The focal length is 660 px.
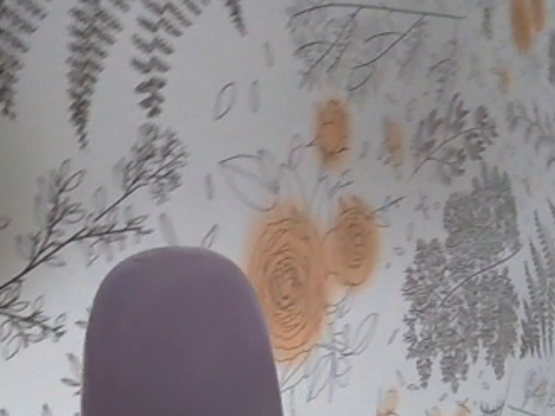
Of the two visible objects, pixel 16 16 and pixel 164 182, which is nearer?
pixel 16 16

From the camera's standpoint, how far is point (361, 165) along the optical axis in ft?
0.773

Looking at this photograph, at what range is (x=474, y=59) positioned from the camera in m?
0.337

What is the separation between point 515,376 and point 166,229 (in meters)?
0.273

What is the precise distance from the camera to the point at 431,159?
11.30 inches

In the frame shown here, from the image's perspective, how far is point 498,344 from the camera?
34.7 centimetres

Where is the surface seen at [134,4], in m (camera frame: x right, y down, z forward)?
(-0.033, -0.047, 0.149)

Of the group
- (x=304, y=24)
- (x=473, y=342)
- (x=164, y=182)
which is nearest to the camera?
(x=164, y=182)

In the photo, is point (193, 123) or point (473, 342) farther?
point (473, 342)

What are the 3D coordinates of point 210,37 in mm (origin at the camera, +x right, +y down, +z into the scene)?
(-18, -44, 171)

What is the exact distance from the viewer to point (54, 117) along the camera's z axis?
12.9 cm

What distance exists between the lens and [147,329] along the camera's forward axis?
0.060m

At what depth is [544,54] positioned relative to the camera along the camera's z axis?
444 millimetres

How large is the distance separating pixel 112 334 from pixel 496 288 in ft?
1.033

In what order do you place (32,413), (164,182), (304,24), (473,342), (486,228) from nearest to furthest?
(32,413) < (164,182) < (304,24) < (473,342) < (486,228)

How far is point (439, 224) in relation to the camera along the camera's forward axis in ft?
0.953

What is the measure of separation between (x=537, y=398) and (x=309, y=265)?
255 mm

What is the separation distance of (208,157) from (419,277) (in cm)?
13.3

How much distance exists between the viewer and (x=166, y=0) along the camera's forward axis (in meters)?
0.159

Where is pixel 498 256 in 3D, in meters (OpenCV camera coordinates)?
(0.110, 0.025, 0.351)

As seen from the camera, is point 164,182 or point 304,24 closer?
point 164,182

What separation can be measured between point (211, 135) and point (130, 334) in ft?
0.373

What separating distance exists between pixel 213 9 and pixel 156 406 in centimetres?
13.7
